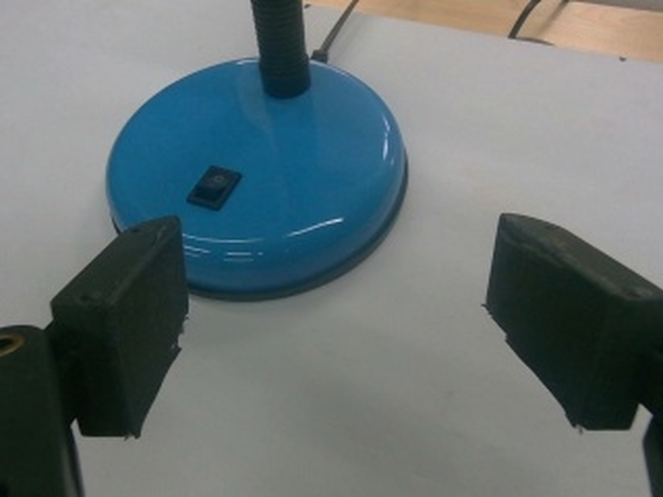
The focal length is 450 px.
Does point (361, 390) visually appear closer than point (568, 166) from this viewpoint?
Yes

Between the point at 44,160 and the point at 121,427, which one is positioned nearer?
the point at 121,427

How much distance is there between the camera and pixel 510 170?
0.731 ft

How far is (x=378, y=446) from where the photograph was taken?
152mm

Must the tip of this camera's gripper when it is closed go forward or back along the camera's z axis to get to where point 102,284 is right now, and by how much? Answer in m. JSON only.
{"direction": "back", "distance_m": 0.042}

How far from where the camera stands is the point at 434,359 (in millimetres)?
169

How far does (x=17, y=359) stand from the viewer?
0.061m

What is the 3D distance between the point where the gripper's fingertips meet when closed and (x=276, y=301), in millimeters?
77

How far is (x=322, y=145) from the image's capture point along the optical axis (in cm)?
20.1

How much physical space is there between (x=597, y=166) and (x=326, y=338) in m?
0.157

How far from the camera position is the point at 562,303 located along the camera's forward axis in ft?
0.273

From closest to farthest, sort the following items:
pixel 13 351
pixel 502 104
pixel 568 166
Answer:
1. pixel 13 351
2. pixel 568 166
3. pixel 502 104

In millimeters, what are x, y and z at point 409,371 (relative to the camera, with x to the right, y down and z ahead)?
(28, 45, 167)

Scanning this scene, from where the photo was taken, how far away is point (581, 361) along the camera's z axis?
80 millimetres

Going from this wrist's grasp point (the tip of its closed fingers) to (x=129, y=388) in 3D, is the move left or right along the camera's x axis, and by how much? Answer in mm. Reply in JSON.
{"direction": "left", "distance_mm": 35}

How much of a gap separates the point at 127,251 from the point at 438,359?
0.123m

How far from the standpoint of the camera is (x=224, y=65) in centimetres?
23.7

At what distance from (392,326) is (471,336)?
0.097ft

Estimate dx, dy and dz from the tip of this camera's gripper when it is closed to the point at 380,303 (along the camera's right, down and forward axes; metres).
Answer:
(0.017, 0.016, 0.070)

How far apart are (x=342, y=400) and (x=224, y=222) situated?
0.267 ft

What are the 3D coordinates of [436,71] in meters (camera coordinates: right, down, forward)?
(0.061, -0.105, 0.269)

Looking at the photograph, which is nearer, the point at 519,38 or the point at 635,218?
the point at 635,218

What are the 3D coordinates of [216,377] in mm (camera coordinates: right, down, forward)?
(-43, 48, 166)

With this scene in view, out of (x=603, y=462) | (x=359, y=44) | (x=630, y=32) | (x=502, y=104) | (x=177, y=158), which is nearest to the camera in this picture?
(x=603, y=462)

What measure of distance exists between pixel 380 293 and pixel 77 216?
0.490ft

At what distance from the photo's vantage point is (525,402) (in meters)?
0.160

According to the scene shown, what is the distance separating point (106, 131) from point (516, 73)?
0.237 metres
